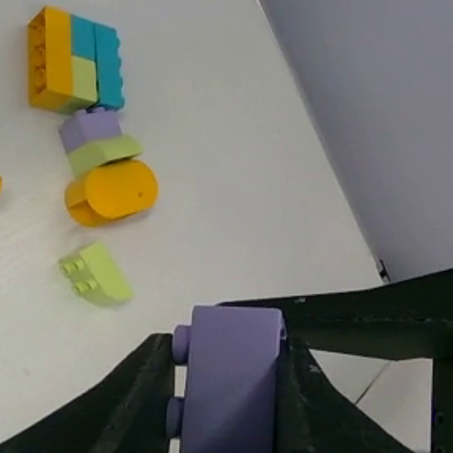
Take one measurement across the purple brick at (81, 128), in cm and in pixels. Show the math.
Real size ≈ 4.2 cm
Edge pixels: (62, 136), (116, 116)
Apparent size = √((116 - 62)² + (136 - 116)²) = 58 px
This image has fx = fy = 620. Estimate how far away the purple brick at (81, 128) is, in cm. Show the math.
Depth = focal length · real size / apparent size = 620 · 4.2 / 58 = 44.9 cm
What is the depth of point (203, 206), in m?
0.538
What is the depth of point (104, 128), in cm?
44.3
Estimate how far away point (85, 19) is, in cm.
44.7
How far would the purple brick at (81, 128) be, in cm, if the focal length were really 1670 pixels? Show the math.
Depth = focal length · real size / apparent size = 1670 · 4.2 / 58 = 120.9 cm
